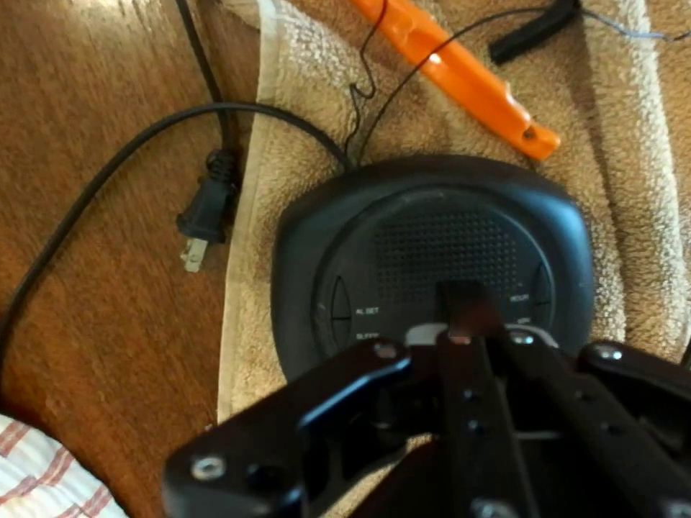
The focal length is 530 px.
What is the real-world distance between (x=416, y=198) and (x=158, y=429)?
0.571 ft

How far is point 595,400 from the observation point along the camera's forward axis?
9.5 centimetres

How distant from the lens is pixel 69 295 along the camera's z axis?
0.248 meters

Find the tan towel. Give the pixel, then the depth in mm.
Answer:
(666, 301), 241 mm

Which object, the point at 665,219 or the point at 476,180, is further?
the point at 665,219

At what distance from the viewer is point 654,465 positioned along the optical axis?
0.076m

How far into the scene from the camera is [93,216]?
0.787ft

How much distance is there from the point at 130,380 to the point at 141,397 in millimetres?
10

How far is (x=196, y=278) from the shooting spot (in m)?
0.249

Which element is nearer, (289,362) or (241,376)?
(289,362)

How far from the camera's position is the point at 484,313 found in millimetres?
142

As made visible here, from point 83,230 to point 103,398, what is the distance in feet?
0.274

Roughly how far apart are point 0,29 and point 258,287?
0.487 ft

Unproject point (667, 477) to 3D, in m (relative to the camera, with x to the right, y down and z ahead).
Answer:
(0.045, 0.031, 0.073)

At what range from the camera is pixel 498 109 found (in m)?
0.210

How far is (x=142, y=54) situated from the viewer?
224 millimetres

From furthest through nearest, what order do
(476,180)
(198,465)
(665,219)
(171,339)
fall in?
1. (171,339)
2. (665,219)
3. (476,180)
4. (198,465)

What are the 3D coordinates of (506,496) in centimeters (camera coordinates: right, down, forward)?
(2.2, 3.2, 7.0)

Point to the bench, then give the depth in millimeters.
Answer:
(134, 346), 255 millimeters
